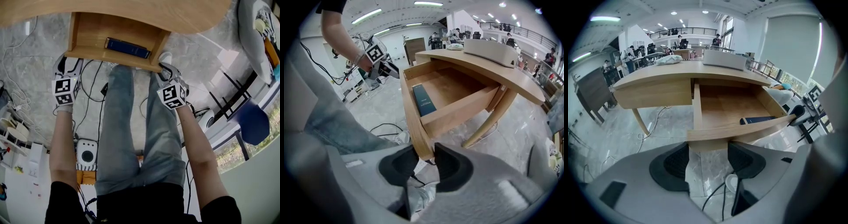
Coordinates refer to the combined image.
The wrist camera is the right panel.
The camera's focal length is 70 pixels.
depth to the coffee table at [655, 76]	16 cm
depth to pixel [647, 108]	65 cm
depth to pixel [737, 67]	35 cm
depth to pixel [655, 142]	41 cm
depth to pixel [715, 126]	14 cm
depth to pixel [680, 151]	7 cm
